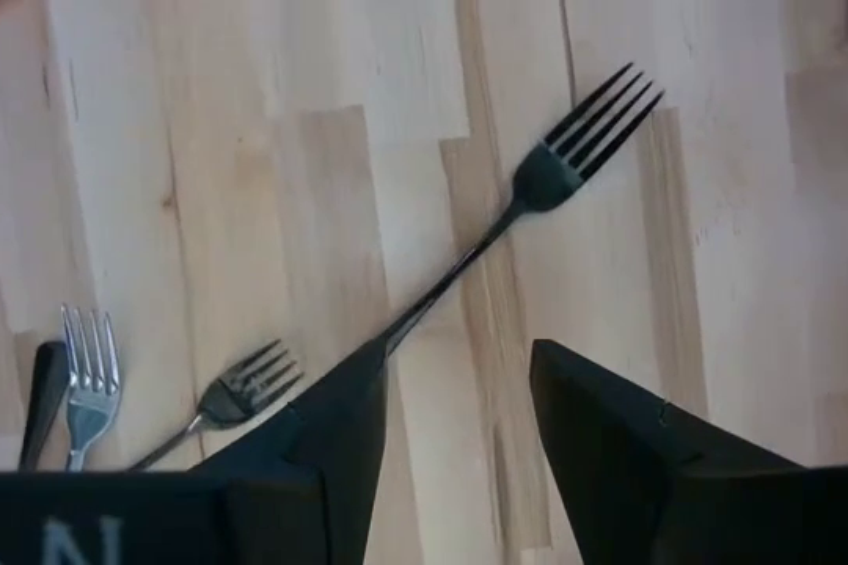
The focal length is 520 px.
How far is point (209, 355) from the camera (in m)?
0.229
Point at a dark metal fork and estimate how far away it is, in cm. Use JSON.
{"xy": [248, 386], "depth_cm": 22.8}
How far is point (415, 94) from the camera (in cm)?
21.7
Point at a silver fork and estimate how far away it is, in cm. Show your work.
Position in the image: (96, 377)
Edges: (70, 387), (120, 386)
Span in pixels = √((120 - 70)² + (387 - 386)²) = 50 px
Actual span ≈ 2.3 cm
Depth = focal length × actual span / span in pixels = 520 × 2.3 / 50 = 23.9 cm
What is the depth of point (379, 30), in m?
0.216
